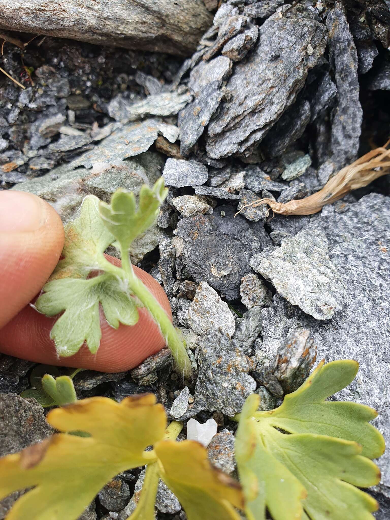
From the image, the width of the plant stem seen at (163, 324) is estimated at 0.2 cm.
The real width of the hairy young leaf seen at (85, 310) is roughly 1.4 cm.
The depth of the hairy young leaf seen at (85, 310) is 7.4 cm.
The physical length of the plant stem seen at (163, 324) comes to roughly 1.7 cm.
